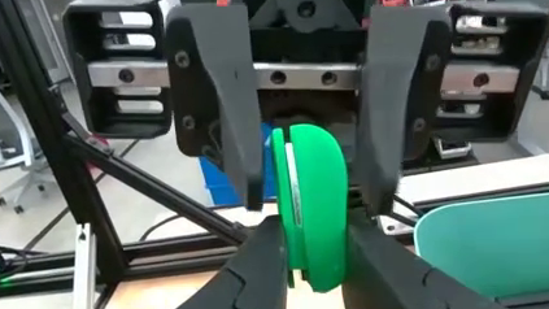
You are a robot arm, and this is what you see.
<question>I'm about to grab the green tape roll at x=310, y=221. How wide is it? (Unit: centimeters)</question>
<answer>1.5</answer>
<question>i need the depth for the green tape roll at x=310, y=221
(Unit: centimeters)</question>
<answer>9.2</answer>
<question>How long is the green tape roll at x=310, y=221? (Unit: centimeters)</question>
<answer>3.8</answer>
